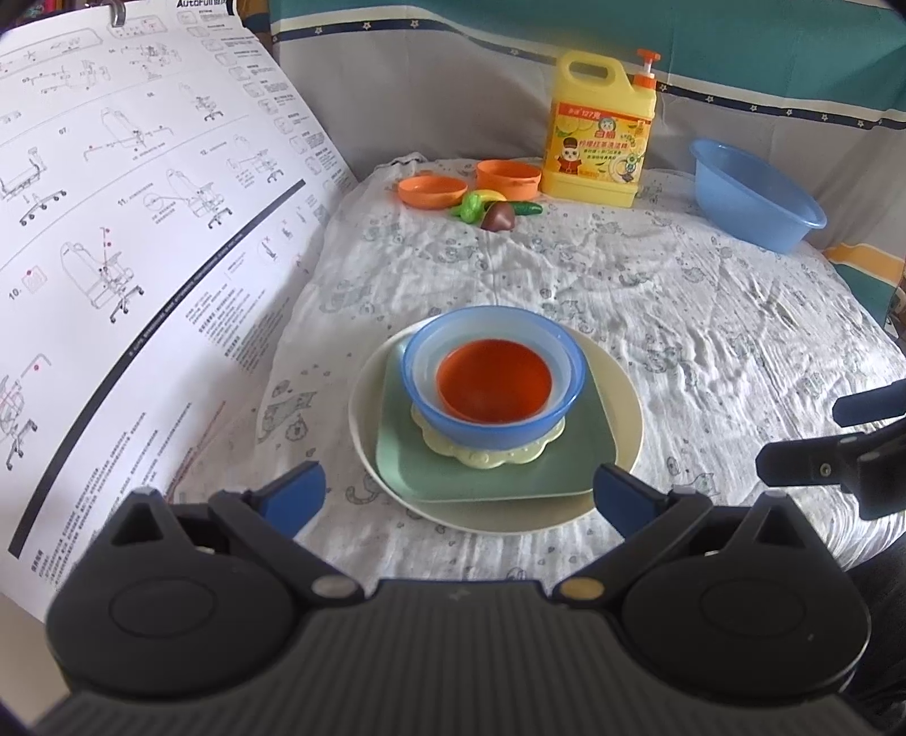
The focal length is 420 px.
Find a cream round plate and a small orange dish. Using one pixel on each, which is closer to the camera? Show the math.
Cream round plate: at (533, 514), depth: about 20.9 cm
Small orange dish: at (488, 381), depth: about 24.5 cm
Compare the depths: 20.9 < 24.5
Closer to the camera: cream round plate
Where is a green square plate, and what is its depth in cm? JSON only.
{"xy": [417, 474], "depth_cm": 23.7}
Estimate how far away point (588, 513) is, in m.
0.22
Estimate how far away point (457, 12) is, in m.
0.54
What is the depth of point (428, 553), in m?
0.20
